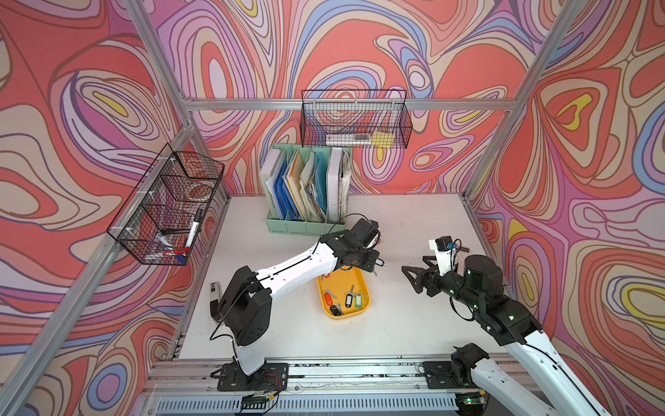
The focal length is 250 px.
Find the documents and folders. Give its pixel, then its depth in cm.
(301, 186), 94.4 cm
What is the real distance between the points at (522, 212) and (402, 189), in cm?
50.4
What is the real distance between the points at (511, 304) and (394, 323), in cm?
42.3
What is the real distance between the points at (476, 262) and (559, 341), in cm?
51.2
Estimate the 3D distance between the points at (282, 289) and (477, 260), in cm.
41.3
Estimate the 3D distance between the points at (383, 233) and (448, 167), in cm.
43.4
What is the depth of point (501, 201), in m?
1.01
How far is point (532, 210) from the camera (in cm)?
85.3
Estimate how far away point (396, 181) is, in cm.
121.7
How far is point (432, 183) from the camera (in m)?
1.23
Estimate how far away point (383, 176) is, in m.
1.20
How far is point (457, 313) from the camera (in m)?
0.62
